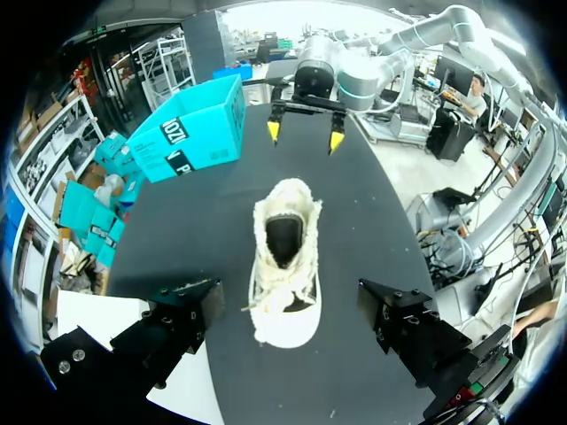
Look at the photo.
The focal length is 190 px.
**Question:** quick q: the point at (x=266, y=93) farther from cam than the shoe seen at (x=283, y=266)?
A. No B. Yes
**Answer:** B.

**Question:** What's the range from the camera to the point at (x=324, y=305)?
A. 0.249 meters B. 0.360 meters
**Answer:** A.

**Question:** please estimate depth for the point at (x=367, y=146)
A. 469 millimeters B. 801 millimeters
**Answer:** A.

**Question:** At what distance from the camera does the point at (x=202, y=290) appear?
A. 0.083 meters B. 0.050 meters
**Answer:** A.

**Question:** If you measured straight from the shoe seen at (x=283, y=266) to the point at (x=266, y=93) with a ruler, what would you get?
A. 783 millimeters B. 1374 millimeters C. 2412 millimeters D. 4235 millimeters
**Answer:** B.

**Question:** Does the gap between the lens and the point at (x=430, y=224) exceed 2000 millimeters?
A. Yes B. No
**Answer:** B.

